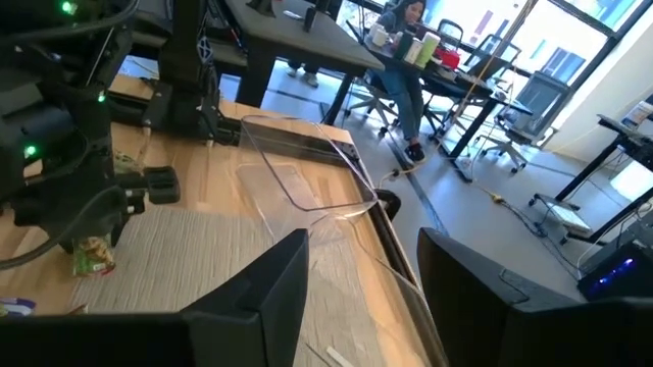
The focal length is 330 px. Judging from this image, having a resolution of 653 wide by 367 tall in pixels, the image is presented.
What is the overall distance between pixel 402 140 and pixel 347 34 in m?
2.08

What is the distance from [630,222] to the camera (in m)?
2.64

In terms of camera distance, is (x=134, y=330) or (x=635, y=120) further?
(x=635, y=120)

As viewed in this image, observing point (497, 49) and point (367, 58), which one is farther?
point (497, 49)

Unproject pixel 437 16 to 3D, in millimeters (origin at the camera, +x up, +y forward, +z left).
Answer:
(1729, 3381, -1077)

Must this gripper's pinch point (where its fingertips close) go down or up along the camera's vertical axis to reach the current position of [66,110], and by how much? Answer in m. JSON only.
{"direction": "up", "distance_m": 0.077}

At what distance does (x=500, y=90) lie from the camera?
107.69 inches

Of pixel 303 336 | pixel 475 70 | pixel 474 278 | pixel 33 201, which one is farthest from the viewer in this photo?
pixel 475 70

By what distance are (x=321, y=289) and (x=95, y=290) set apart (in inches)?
10.63

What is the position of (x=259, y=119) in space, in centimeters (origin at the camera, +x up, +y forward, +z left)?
(14.0, 71.2, 15.6)

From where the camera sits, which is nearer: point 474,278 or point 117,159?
point 474,278

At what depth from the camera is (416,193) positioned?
8.394 ft

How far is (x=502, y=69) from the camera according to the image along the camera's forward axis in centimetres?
324.7

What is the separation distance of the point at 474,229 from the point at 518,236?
0.48 m

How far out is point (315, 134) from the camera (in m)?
0.78

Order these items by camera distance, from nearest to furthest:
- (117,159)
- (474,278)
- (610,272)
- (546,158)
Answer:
(474,278)
(117,159)
(610,272)
(546,158)

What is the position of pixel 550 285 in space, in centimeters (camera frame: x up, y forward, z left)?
(-69.2, 225.4, -149.6)

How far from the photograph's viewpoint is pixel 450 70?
242.1 cm

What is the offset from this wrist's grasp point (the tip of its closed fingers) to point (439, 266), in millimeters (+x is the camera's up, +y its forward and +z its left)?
(-3, -23, -17)

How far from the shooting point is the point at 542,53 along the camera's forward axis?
3858mm

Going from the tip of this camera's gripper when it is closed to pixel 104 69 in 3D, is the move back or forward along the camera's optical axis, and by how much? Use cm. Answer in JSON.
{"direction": "forward", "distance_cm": 15.5}

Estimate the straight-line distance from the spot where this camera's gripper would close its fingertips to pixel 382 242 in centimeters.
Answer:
49.9

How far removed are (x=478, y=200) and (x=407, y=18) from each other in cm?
159.1

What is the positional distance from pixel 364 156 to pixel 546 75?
261.7 centimetres

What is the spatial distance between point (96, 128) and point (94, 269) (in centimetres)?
17.1

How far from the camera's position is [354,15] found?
310.8cm

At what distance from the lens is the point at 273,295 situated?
67 mm
